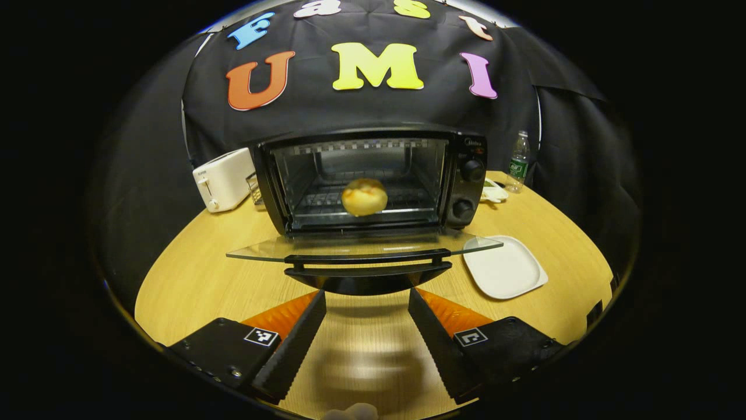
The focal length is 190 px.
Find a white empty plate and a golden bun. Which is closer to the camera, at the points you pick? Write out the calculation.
White empty plate: at (503, 266), depth ~ 21.8 cm
Golden bun: at (365, 196), depth ~ 24.5 cm
Compare the depths: 21.8 < 24.5
Answer: white empty plate
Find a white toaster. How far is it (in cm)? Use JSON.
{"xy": [225, 177], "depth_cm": 34.3}
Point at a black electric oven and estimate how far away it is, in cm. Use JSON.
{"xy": [466, 175], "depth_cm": 21.8}
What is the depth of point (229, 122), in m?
0.453
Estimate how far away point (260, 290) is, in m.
0.208
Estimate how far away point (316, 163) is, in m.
0.397
